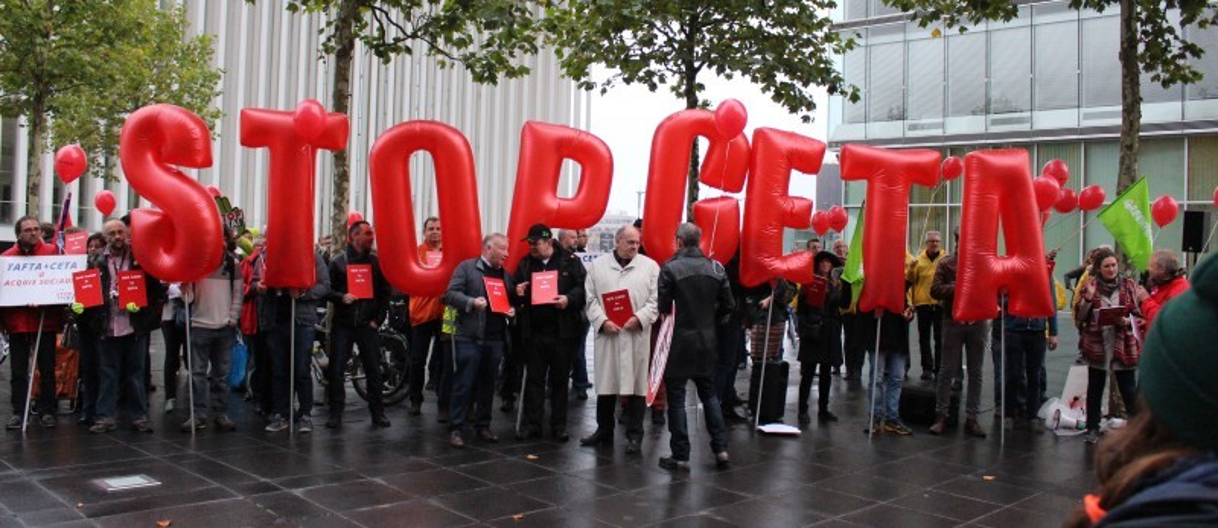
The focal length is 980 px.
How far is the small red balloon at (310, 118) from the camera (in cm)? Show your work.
Endpoints: (322, 106), (299, 132)
True size ≈ 29.3 cm
Apparent size = √((322 − 299)² + (132 − 106)²) = 35 px
Depth = focal length × true size / apparent size = 980 × 29.3 / 35 = 820.4 cm
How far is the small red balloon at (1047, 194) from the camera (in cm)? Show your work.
Endpoints: (1046, 176), (1046, 211)
True size ≈ 34.2 cm
Apparent size = 211 − 176 = 35 px
Depth = focal length × true size / apparent size = 980 × 34.2 / 35 = 957.6 cm
